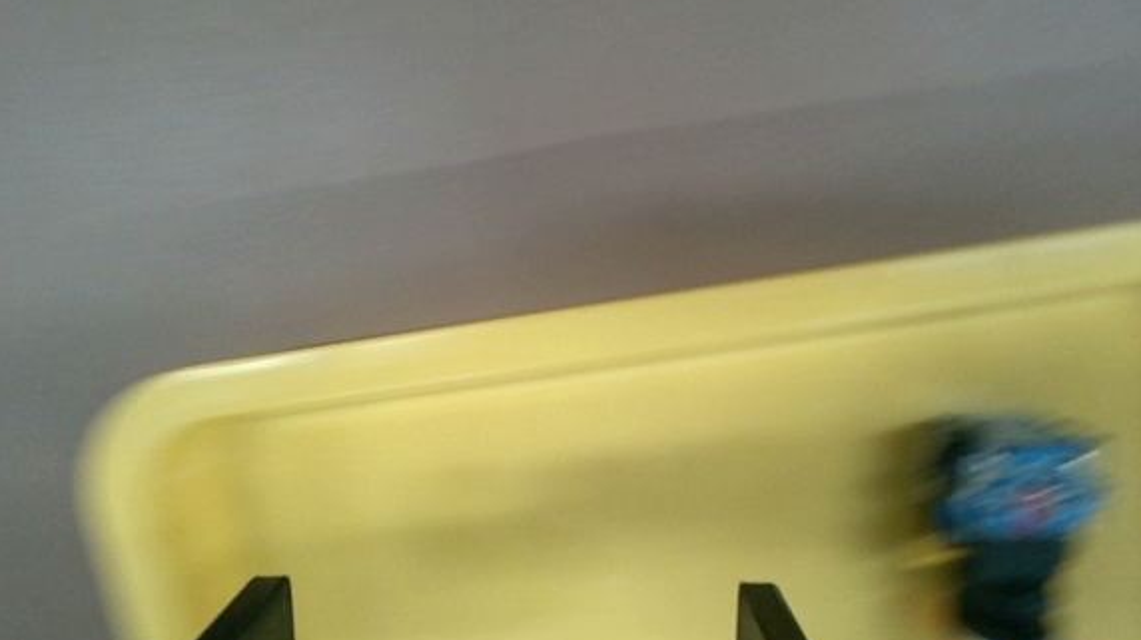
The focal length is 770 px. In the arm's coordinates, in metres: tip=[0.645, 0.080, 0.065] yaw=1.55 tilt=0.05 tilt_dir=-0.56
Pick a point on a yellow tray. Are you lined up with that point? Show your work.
Yellow tray: at (517, 513)
Spot straight below the gripper: (540, 484)
Gap right in the image ≈ -0.007 m
Gap up in the image ≈ -0.009 m
Image right, in the arm's axes = (cos(yaw), sin(yaw)) = (cos(1.55), sin(1.55)) = (0.021, 1.000)
Image up, in the arm's axes = (-sin(yaw), cos(yaw)) = (-1.000, 0.021)
Move = gap right × image right + gap up × image up = -0.007 × (0.021, 1.000) + (-0.009) × (-1.000, 0.021) = (0.009, -0.007) m
Goal = tip + move = (0.645, 0.080) + (0.009, -0.007) = (0.654, 0.073) m
Distance to move = √(0.009² + (-0.007)²) = 0.011 m
Lined up (within 0.02 m)? 0.011 < 0.02, so yes
